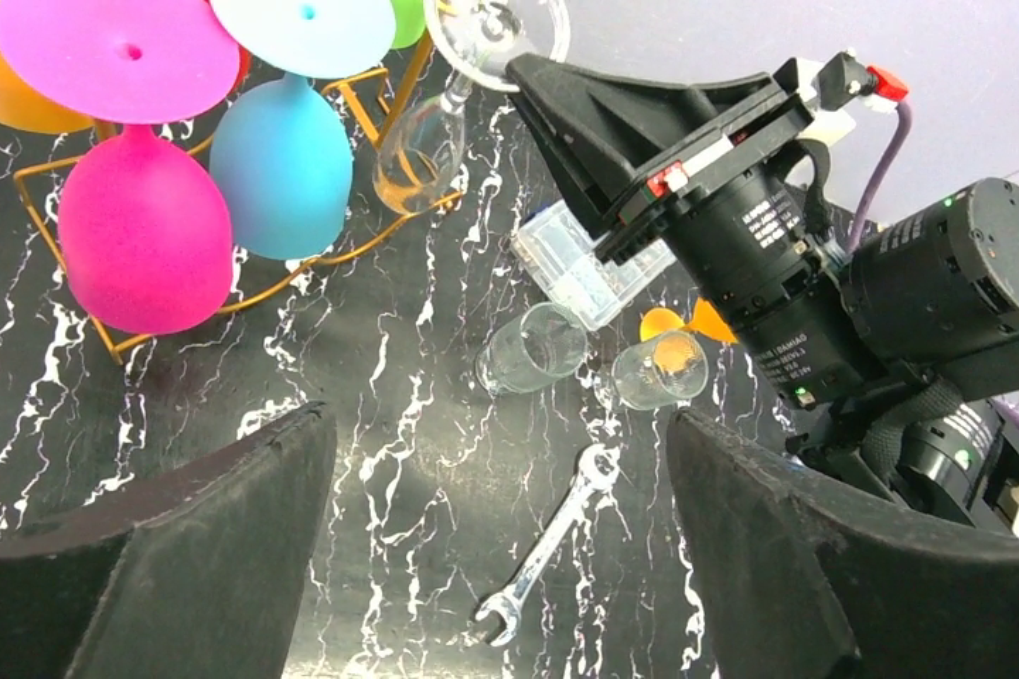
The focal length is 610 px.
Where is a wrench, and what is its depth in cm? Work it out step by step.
Position in the image: (596, 474)
Edge pixels: (500, 615), (608, 454)
Apparent span = sqrt((608 - 500)^2 + (615 - 454)^2) = 194 px
True span ≈ 19.6 cm
Depth = focal length * true span / apparent span = 610 * 19.6 / 194 = 61.6 cm
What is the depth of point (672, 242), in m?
0.28
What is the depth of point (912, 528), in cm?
7.7
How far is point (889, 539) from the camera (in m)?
0.07
